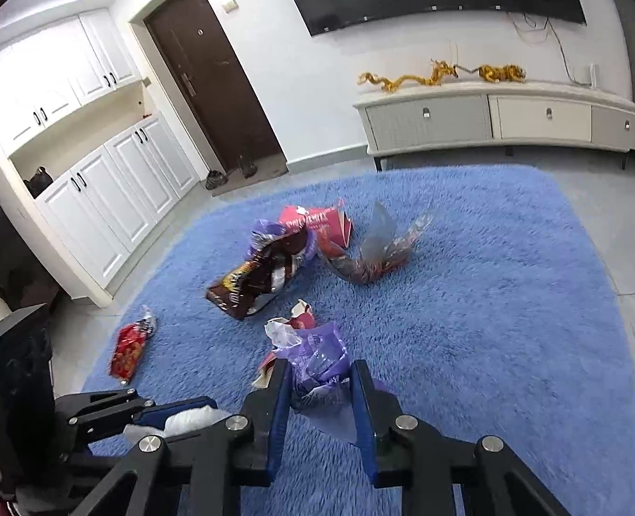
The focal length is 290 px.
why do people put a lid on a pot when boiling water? the lid traps heat so the water boils faster.
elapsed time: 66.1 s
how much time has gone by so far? 66.1 seconds
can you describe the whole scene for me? it's a bright room with white walls, white cabinets on the left and a dark brown door. a low cabinet with shiny gold ornaments on top stands against the wall under a dark screen. in front is a shaggy blue rug with crumpled packaging on it, and gripper jaws reach in from the bottom.
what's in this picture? a black and blue gripper is reaching toward crumpled snack wrappers scattered on a fluffy blue rug in a home.
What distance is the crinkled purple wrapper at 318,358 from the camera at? 10.2 cm from the camera.
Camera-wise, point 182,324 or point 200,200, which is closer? Point 182,324, it seems.
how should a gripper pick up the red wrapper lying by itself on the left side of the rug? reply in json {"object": "red wrapper", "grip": "gentle pinch on a crumpled part", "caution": "avoid grabbing the rug fibers along with it"}
